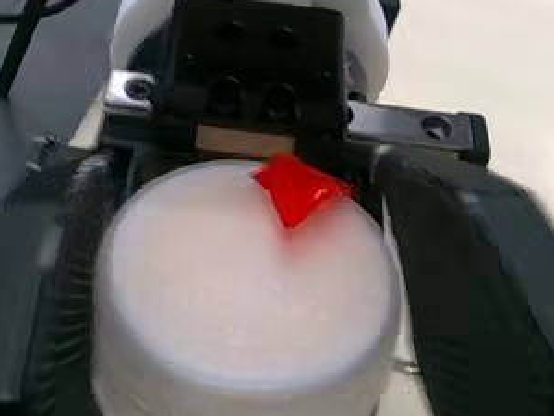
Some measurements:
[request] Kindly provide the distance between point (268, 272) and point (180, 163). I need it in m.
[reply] Roughly 0.043 m.
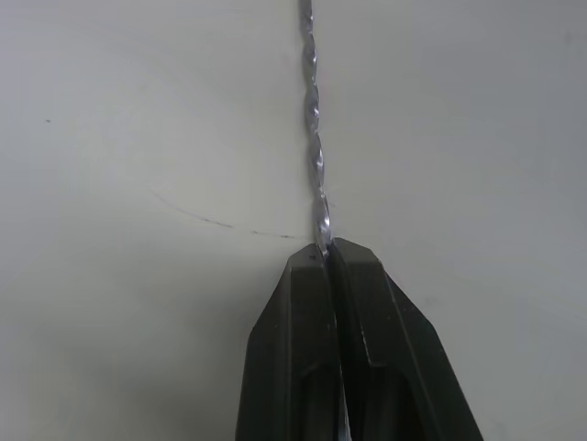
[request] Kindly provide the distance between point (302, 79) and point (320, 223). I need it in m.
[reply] Roughly 0.049 m.
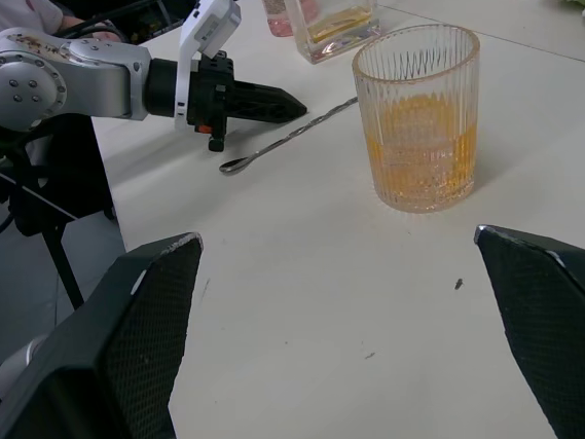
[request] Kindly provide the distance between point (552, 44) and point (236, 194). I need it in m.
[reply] Roughly 0.308 m.
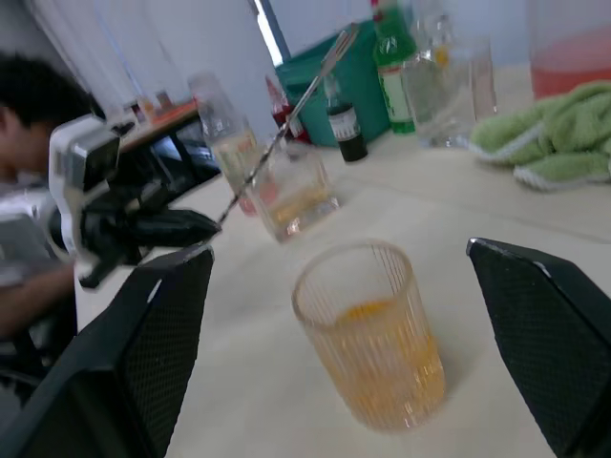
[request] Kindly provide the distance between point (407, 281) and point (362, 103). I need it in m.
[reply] Roughly 0.425 m.
